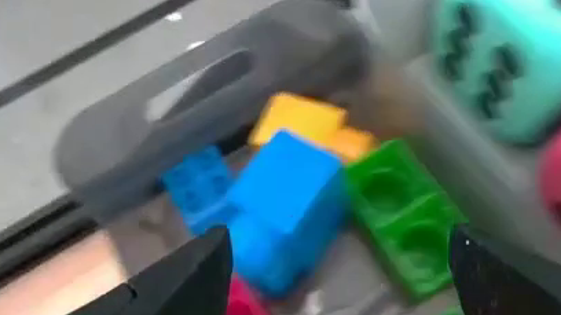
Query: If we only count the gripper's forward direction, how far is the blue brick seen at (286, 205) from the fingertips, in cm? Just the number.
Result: 6.1
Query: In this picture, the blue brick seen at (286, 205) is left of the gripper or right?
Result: left
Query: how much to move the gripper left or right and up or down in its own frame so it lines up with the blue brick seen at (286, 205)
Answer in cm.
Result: left 1.4 and down 2.0
